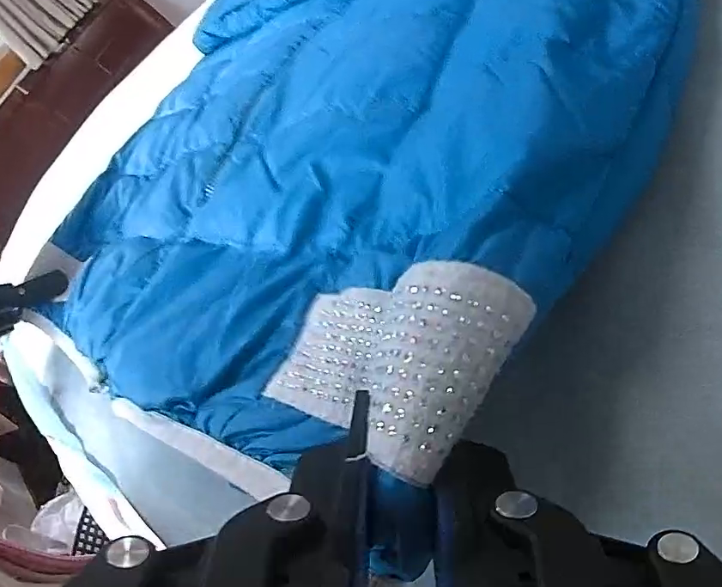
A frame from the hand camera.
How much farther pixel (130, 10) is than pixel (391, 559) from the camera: 221.8 centimeters.
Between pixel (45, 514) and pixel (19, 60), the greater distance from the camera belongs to pixel (19, 60).
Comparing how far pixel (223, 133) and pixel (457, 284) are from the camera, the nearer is pixel (457, 284).
